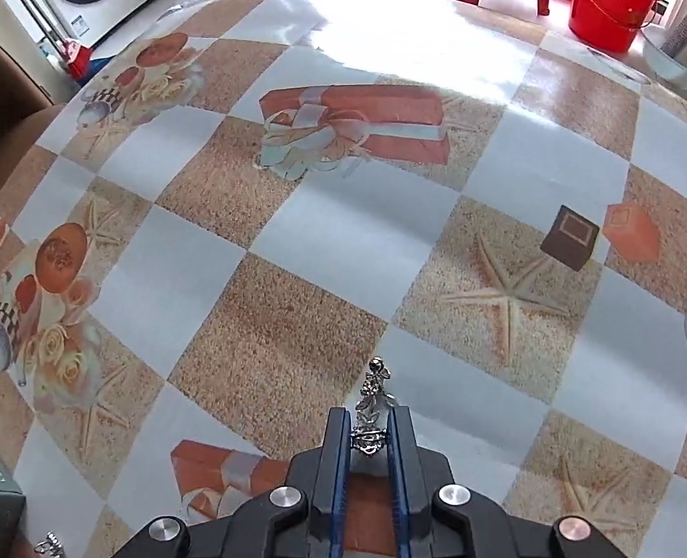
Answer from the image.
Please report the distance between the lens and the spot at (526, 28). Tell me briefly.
Maybe 19.7cm.
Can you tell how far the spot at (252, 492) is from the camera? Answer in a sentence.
It's roughly 12.4cm from the lens.
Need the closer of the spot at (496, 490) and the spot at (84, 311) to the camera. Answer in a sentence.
The spot at (496, 490) is nearer the lens.
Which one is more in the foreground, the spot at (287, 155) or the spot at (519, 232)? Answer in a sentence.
I'd say the spot at (519, 232).
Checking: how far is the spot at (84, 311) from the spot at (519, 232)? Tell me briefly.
20.5cm
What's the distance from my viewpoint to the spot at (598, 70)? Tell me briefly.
Roughly 17.7cm from the viewpoint.
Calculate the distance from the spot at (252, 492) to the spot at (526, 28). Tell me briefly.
About 29.3cm, straight-line.
